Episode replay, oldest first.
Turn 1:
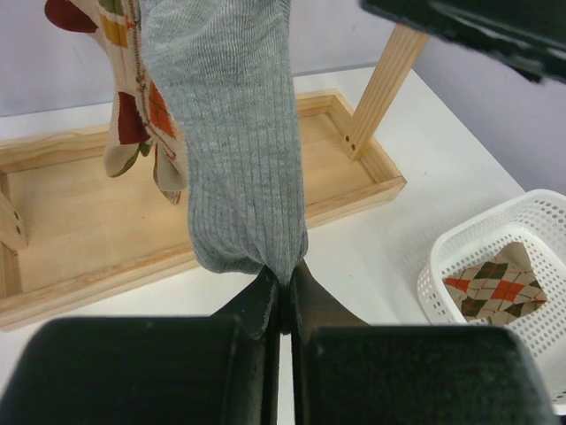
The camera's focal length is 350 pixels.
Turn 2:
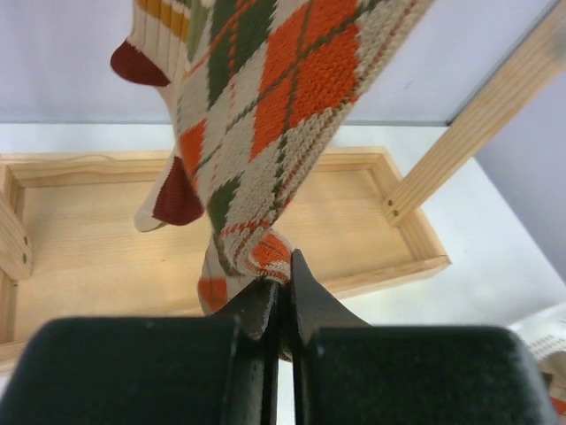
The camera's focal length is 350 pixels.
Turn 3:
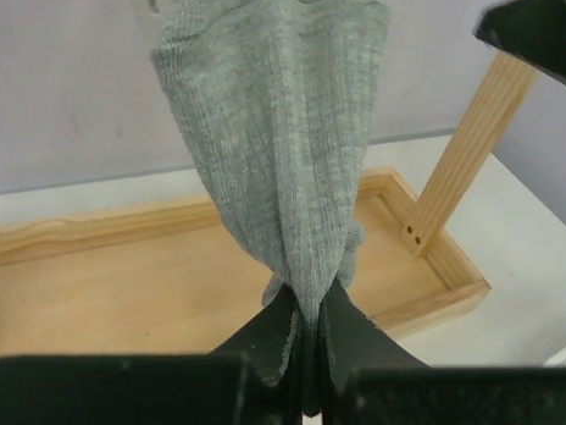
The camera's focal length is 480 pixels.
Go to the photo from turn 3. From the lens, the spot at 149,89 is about 60.8 cm away.
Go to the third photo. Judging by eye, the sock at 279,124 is 11.3 cm from the camera.
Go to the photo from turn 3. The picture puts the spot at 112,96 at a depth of 59.3 cm.
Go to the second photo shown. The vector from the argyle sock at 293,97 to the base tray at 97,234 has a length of 41.7 cm.
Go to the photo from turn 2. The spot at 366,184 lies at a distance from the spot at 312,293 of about 54.7 cm.
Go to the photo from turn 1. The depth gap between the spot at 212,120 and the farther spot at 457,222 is 50.9 cm.
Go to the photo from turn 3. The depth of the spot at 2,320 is 48.1 cm.
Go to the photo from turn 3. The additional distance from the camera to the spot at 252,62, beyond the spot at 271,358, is 3.5 cm.
